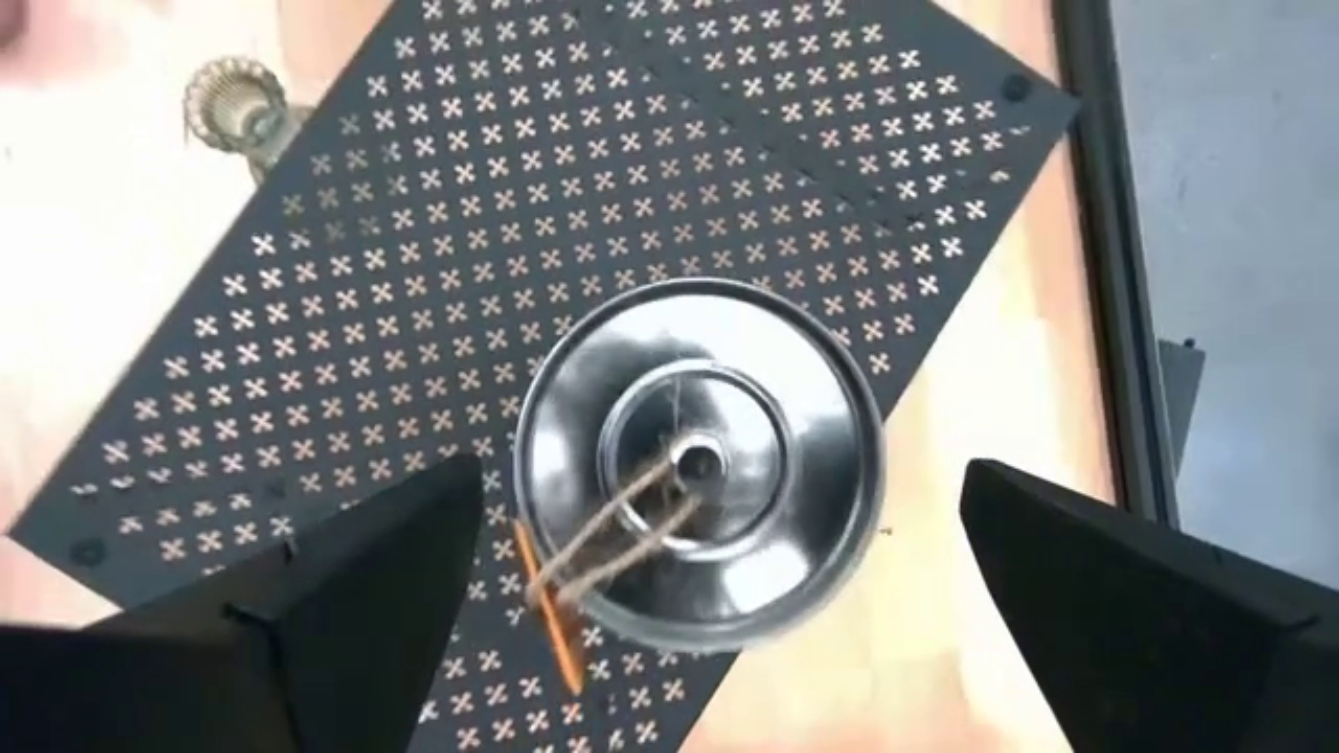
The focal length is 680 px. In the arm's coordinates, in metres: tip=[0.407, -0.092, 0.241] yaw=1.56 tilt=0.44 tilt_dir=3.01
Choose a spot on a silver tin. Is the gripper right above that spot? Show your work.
Silver tin: at (695, 461)
Going straight down, the gripper lands at: (711, 478)
Gap right in the image ≈ -0.004 m
Gap up in the image ≈ 0.004 m
Image right, in the arm's axes = (cos(yaw), sin(yaw)) = (cos(1.56), sin(1.56)) = (0.011, 1.000)
Image up, in the arm's axes = (-sin(yaw), cos(yaw)) = (-1.000, 0.011)
Move = gap right · image right + gap up · image up = -0.004 · (0.011, 1.000) + 0.004 · (-1.000, 0.011) = (-0.004, -0.004) m
Goal = tip + move = (0.407, -0.092) + (-0.004, -0.004) = (0.403, -0.096) m
Distance to move = √((-0.004)² + (-0.004)²) = 0.006 m
Lined up (within 0.02 m)? 0.006 < 0.02, so yes
